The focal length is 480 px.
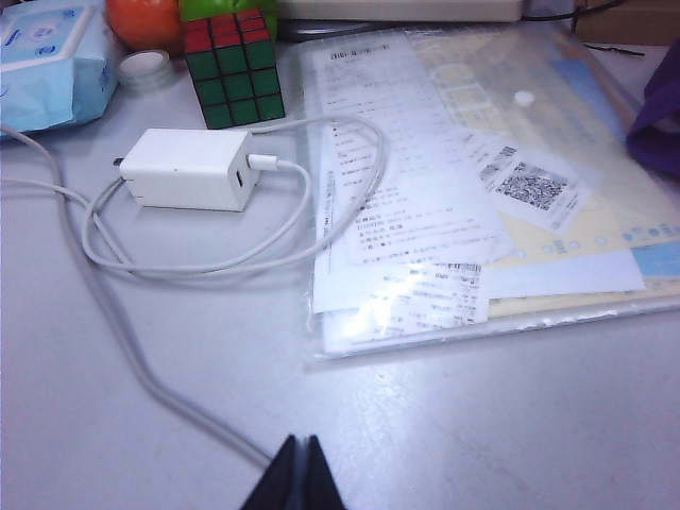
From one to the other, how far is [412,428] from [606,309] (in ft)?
0.330

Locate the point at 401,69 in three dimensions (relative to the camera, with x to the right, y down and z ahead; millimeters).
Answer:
(41, -137, 360)

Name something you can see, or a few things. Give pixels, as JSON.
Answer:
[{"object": "thin Type-C charging cable", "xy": [306, 189]}]

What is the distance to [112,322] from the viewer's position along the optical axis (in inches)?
9.39

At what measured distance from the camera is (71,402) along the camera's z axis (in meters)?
0.211

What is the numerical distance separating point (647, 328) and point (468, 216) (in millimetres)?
93

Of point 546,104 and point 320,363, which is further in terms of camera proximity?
point 546,104

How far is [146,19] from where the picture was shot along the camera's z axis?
1.306 ft

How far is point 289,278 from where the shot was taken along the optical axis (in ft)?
0.808

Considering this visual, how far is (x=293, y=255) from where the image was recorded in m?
0.246

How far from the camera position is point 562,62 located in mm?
345

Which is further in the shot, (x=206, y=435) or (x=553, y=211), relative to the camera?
(x=553, y=211)

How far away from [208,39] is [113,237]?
0.145 meters

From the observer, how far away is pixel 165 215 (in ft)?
0.956

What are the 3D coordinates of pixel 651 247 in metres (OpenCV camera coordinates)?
(0.142, -0.003, 0.225)

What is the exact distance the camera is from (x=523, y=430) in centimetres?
18.4

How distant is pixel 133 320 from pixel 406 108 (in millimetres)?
212

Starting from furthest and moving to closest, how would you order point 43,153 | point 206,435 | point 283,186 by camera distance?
point 43,153
point 283,186
point 206,435
